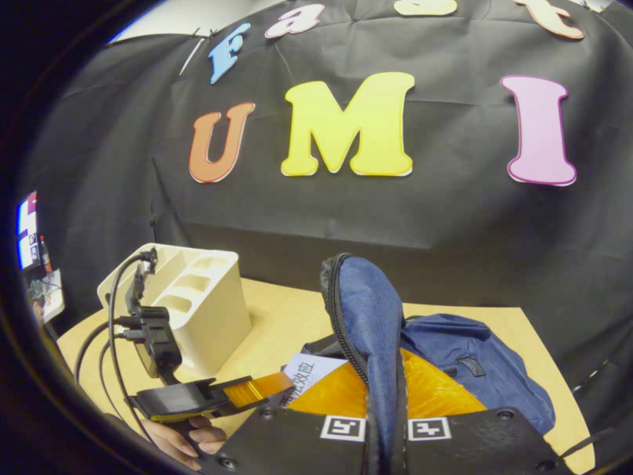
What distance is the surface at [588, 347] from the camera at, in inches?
Approximately 12.8 in.

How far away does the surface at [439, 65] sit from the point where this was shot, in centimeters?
Approximately 44.3 cm.

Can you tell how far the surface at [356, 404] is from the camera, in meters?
Approximately 0.079 m.

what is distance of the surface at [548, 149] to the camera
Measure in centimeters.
Approximately 34.1 cm.

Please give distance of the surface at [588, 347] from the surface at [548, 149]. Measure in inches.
Approximately 24.4 in.

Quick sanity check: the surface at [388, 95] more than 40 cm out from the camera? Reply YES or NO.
YES.

